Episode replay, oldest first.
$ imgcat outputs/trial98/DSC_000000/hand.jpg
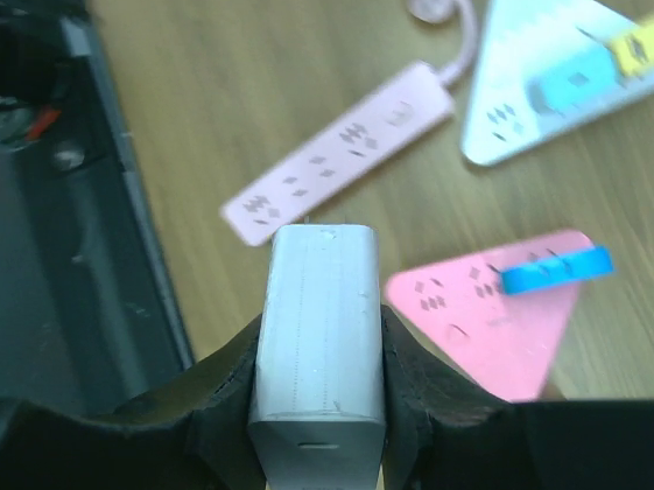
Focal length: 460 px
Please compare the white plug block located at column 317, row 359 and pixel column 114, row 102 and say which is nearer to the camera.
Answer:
the white plug block located at column 317, row 359
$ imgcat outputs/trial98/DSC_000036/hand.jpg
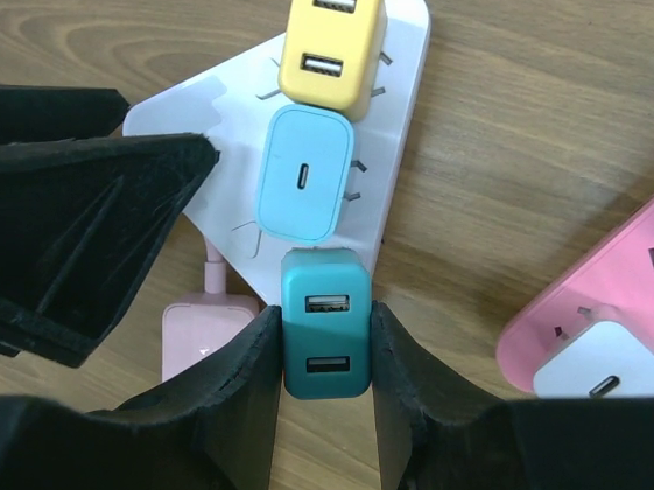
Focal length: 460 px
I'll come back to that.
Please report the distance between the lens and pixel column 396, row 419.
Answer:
7.8 cm
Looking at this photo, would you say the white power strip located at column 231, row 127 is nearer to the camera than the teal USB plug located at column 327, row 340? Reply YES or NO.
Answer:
NO
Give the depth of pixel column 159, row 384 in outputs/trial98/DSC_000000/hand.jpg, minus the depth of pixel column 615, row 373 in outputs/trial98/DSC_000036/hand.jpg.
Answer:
34.7 cm
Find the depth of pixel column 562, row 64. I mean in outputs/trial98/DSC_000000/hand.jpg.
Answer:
27.0 cm
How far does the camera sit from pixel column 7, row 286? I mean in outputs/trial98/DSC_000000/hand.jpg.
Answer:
51.6 cm
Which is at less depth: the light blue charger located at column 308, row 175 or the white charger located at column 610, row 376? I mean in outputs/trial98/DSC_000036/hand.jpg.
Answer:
the white charger
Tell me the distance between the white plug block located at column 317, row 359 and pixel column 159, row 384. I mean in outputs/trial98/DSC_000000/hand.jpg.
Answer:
40.7 cm
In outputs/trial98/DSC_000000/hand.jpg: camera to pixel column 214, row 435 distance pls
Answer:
7.7 cm
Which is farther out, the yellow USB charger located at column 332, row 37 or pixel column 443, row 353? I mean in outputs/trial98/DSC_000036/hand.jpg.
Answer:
pixel column 443, row 353
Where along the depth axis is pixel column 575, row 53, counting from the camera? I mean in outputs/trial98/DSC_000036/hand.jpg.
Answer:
18.2 cm
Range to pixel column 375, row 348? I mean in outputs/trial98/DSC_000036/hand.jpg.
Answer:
12.3 cm
